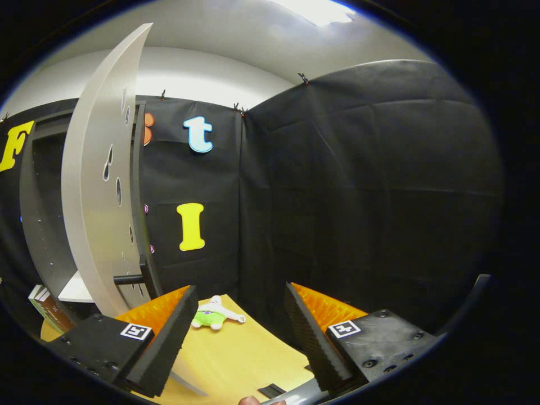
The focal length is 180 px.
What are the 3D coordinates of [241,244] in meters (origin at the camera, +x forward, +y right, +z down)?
(1.234, -0.196, 0.333)

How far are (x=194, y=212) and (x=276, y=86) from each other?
140.8 cm

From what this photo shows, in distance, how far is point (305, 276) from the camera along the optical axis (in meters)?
0.88

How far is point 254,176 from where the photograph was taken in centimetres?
113.8

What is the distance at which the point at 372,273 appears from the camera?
606 mm

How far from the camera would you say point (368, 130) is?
0.57 metres

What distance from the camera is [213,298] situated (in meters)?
0.80

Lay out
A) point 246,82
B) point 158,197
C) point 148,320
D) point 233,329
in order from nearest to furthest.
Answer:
point 148,320 → point 233,329 → point 158,197 → point 246,82

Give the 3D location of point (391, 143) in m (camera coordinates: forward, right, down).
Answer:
(0.519, 0.440, -0.241)

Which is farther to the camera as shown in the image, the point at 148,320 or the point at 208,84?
the point at 208,84

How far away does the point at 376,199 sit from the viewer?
1.956 ft

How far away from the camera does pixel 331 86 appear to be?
0.62 m

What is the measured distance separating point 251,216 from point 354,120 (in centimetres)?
89.2

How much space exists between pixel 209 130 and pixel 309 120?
587 mm

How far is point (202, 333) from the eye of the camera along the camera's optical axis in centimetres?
53.9

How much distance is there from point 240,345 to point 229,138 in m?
1.26

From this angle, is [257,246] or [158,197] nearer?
[158,197]
